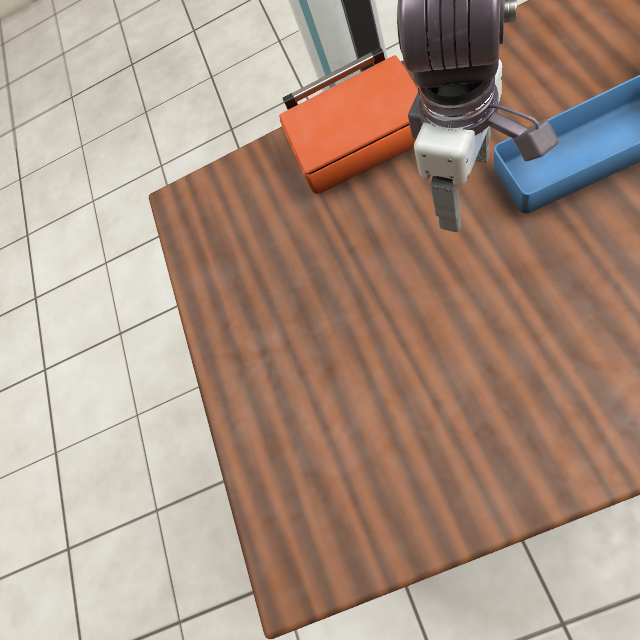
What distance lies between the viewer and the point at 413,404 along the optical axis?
68.0 centimetres

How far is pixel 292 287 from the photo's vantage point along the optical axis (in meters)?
0.788

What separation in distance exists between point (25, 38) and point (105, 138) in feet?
3.011

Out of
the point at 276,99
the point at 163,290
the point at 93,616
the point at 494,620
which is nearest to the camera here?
the point at 494,620

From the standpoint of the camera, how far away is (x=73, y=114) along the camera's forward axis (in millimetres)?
2322

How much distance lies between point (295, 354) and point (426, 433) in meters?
0.204

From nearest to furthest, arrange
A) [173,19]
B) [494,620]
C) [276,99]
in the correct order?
1. [494,620]
2. [276,99]
3. [173,19]

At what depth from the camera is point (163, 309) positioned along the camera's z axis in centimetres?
183.0

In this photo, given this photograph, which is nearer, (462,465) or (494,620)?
(462,465)

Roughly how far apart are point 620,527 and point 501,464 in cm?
84.5

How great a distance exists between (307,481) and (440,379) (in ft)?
0.683

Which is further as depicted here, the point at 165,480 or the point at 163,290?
the point at 163,290

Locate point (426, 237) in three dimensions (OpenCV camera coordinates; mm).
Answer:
(147, -114, 757)

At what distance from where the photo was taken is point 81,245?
203.9 centimetres

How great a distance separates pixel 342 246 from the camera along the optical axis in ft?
2.590

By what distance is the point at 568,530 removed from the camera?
127.9 centimetres

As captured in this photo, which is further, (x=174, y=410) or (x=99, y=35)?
(x=99, y=35)

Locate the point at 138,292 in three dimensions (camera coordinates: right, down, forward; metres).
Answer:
(-0.623, -0.094, 1.885)

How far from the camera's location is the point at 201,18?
2.311 m

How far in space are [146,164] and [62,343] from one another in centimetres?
73.8

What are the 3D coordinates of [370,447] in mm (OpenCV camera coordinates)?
(62, 157, 676)

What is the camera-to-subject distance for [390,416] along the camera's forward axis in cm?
68.3

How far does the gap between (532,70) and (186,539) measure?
139.3cm
